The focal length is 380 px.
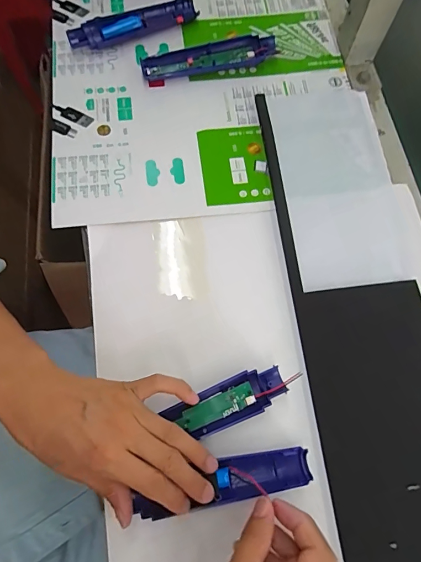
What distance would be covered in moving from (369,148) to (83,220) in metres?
0.340

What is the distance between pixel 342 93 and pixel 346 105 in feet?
0.065

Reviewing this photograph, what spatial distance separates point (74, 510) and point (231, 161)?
16.24 inches

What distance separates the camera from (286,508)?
0.303 meters

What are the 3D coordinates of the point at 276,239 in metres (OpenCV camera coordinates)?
(0.074, -0.046, 0.424)

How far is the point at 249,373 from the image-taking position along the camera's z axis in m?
0.357

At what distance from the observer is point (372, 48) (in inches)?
19.09

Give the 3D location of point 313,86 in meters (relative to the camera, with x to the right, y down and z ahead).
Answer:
(0.131, -0.247, 0.483)

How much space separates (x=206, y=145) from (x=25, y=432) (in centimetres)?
34.7

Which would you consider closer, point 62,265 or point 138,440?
point 138,440

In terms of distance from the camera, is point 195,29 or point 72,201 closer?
point 72,201

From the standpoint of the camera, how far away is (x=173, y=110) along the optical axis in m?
0.463

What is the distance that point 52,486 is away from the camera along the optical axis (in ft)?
1.311

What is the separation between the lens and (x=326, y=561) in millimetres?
276

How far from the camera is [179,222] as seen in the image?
1.357ft

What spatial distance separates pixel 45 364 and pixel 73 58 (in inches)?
15.25

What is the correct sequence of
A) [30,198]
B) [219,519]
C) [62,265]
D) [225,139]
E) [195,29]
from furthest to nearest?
1. [30,198]
2. [62,265]
3. [195,29]
4. [225,139]
5. [219,519]

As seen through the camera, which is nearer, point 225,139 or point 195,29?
point 225,139

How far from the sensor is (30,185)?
87.9 cm

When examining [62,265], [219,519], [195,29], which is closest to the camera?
[219,519]

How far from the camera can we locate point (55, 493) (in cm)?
39.7

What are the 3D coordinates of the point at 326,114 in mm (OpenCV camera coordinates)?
(142, -205, 466)
